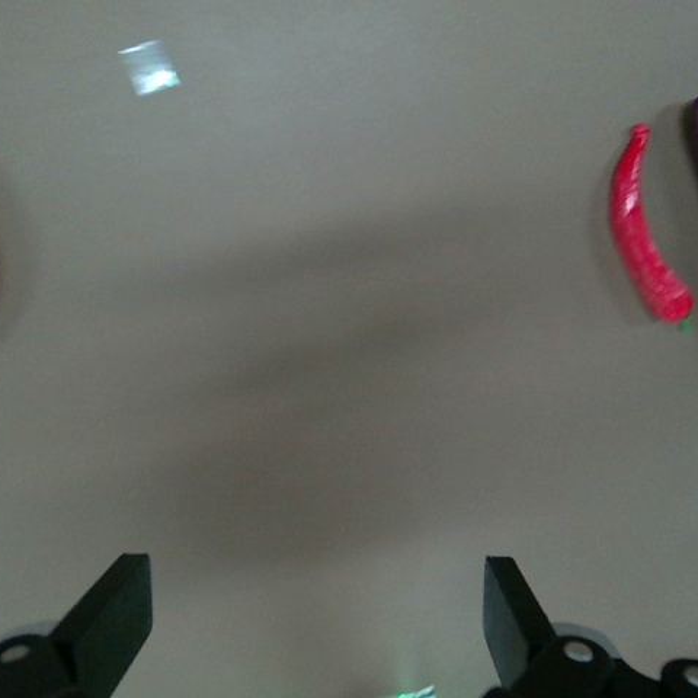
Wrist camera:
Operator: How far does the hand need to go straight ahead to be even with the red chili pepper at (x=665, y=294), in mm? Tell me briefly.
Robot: About 298 millimetres along the axis.
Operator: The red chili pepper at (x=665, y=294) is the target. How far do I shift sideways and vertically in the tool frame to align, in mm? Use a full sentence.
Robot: The gripper should go 261 millimetres to the right and 86 millimetres up.
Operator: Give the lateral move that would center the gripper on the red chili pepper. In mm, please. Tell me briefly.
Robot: 261 millimetres to the right, more or less.
